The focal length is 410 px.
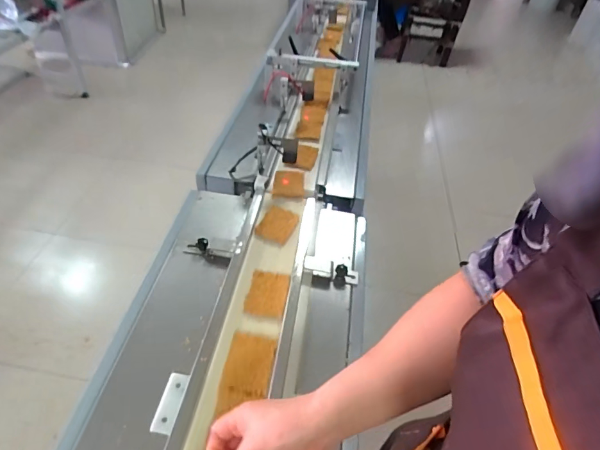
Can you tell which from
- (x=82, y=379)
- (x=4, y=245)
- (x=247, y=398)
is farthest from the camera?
(x=4, y=245)

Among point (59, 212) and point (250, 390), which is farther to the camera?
point (59, 212)

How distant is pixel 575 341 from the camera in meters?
0.20

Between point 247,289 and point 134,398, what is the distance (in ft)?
1.06

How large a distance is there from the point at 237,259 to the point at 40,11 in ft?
7.04

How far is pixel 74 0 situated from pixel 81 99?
1.704ft

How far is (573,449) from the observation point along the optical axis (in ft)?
0.60

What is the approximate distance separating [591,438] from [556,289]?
0.07 m

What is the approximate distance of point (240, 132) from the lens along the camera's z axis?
3.526ft

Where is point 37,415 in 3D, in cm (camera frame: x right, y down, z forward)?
(-78.8, 57.0, 119.3)

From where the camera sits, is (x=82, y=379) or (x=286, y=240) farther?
(x=82, y=379)

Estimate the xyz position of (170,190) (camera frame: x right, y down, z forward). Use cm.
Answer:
(-61.8, -16.3, 192.0)

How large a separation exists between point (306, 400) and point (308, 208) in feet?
1.68

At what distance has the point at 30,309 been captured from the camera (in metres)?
1.48

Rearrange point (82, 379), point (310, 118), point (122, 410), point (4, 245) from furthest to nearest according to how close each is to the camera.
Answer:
1. point (4, 245)
2. point (82, 379)
3. point (310, 118)
4. point (122, 410)

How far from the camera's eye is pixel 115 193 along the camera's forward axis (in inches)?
71.15

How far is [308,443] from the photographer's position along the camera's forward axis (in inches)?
15.29

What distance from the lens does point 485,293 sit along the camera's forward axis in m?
0.40

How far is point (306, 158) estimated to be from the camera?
3.371 feet

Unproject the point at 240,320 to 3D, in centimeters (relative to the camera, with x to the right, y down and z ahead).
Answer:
(-9.8, 15.7, 67.2)

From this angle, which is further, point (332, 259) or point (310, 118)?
point (310, 118)

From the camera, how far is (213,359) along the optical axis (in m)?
0.61

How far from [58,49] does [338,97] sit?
1.89m
